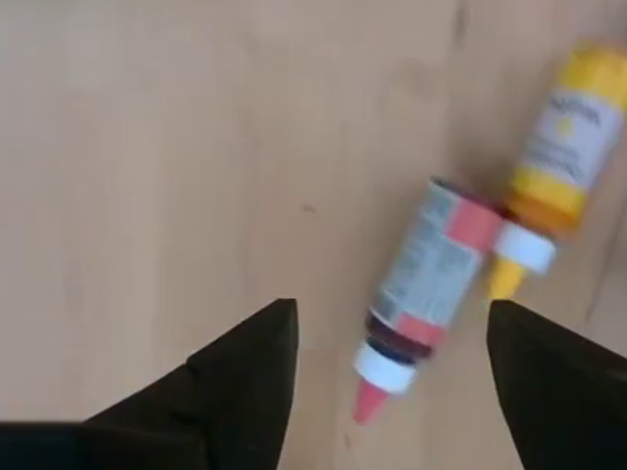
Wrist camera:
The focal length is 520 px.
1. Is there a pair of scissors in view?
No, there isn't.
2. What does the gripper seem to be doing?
It seems to be reaching down to pick up a small bottle.
3. Is the gap between the camera and point column 19, row 56 smaller than 5 in?
No.
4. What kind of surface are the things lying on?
They are lying on a light wooden surface.
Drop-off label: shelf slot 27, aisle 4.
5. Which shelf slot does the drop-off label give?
The label gives shelf slot 27.
6. How far away from the viewer does the red-labelled squeeze bottle at column 411, row 296 sit?
About 8.7 in.
